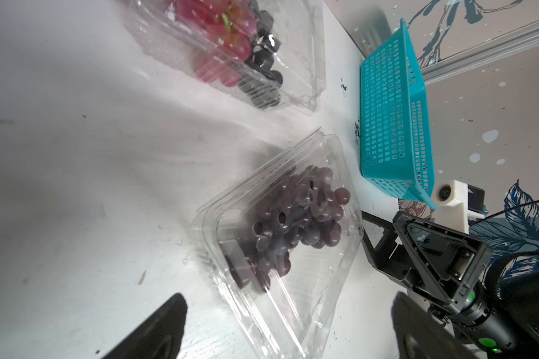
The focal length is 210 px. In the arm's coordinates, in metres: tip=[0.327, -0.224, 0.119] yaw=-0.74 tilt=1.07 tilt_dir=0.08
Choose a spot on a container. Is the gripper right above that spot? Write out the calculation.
Container: at (279, 267)
Where the gripper would land: (180, 275)
Offset right in the image: about 0.074 m
Offset up in the image: about -0.001 m
Image right, in the arm's axes = (cos(yaw), sin(yaw)) = (cos(-0.74), sin(-0.74)) = (0.738, -0.674)
Image up, in the arm's axes = (-sin(yaw), cos(yaw)) = (0.674, 0.738)
Move = offset right * image right + offset up * image up = 0.074 * (0.738, -0.674) + (-0.001) * (0.674, 0.738) = (0.054, -0.051) m
New position = tip + move = (0.327, -0.224) + (0.054, -0.051) = (0.381, -0.275) m
Length of the move = sqrt(0.054^2 + (-0.051)^2) = 0.074 m
Lined up (within 0.02 m)? 0.074 >= 0.02, so no
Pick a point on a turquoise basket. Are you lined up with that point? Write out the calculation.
Turquoise basket: at (396, 157)
Where the gripper would land: (180, 275)
Offset right in the image: about 0.329 m
Offset up in the image: about 0.154 m
Image right, in the arm's axes = (cos(yaw), sin(yaw)) = (cos(-0.74), sin(-0.74)) = (0.738, -0.674)
Image up, in the arm's axes = (-sin(yaw), cos(yaw)) = (0.674, 0.738)
Move = offset right * image right + offset up * image up = 0.329 * (0.738, -0.674) + 0.154 * (0.674, 0.738) = (0.347, -0.108) m
New position = tip + move = (0.327, -0.224) + (0.347, -0.108) = (0.674, -0.332) m
Length of the move = sqrt(0.347^2 + (-0.108)^2) = 0.363 m
Lined up (within 0.02 m)? 0.363 >= 0.02, so no
